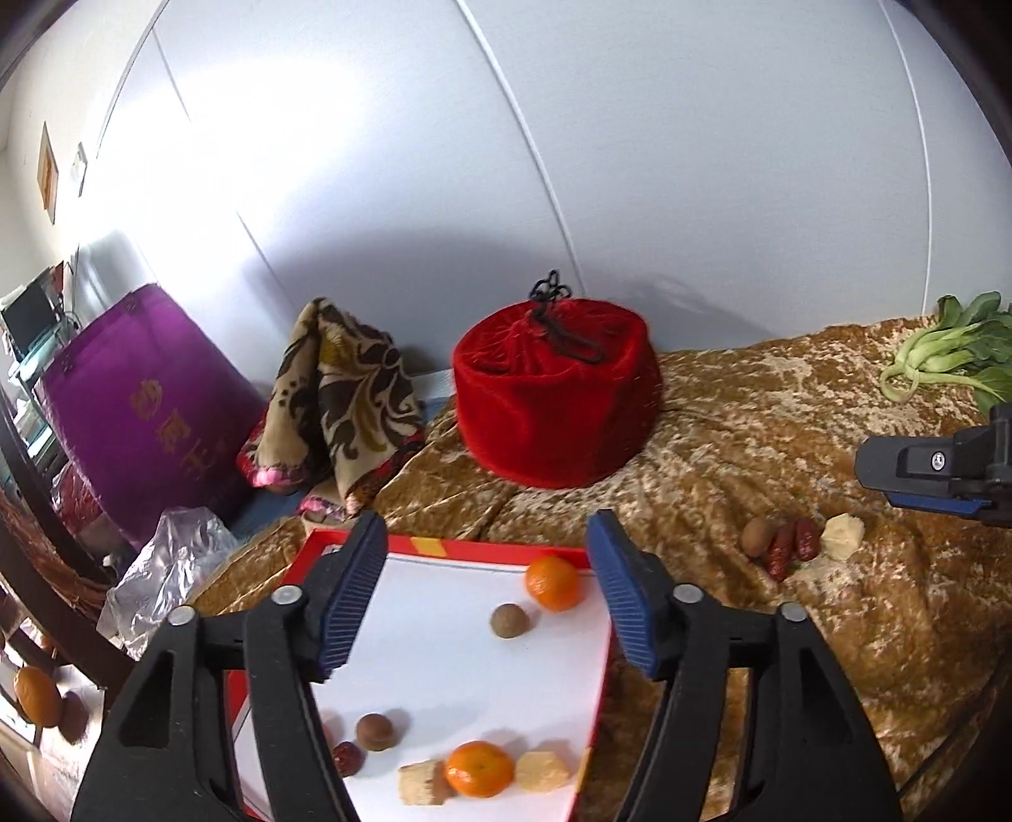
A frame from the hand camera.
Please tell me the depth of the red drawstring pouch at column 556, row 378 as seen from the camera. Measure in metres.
~0.248 metres
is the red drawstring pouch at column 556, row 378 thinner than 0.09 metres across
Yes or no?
No
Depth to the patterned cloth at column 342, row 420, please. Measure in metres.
~0.338 metres
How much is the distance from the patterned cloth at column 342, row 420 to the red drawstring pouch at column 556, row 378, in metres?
~0.200 metres
